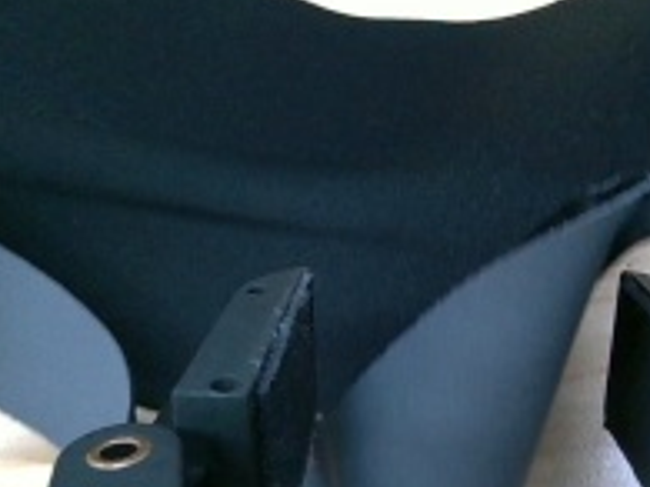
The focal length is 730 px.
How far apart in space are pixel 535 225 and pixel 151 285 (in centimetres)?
8.6

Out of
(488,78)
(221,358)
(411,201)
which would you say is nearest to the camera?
(221,358)

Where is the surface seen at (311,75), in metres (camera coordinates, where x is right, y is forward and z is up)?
(-0.003, 0.201, 0.045)

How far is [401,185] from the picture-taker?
169 mm

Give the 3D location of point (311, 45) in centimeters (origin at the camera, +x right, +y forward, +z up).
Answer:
(-0.3, 20.9, 5.5)

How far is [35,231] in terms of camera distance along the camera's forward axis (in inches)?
6.68

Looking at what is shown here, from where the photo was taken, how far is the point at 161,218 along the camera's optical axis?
0.175m

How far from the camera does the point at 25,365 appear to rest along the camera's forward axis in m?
0.145

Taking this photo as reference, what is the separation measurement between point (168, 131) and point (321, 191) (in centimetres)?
4.2

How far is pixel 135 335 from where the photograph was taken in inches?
6.19

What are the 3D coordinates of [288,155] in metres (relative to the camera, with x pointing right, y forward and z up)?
(-0.008, 0.182, 0.021)

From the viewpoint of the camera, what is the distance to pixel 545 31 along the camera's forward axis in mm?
192

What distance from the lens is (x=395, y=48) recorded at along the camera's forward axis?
8.07 inches

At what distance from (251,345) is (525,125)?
0.113 meters

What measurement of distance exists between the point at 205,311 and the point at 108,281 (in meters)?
0.024

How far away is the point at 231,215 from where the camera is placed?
0.571 feet

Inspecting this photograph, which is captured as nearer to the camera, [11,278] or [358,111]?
[11,278]

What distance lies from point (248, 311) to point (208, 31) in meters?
0.132

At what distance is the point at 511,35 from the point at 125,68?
10.1 centimetres

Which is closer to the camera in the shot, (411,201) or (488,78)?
(411,201)

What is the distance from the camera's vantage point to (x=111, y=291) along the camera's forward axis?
16.6cm

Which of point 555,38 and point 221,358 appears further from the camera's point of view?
point 555,38

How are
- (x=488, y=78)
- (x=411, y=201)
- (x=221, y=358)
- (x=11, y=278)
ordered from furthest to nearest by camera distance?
(x=488, y=78) > (x=411, y=201) > (x=11, y=278) > (x=221, y=358)
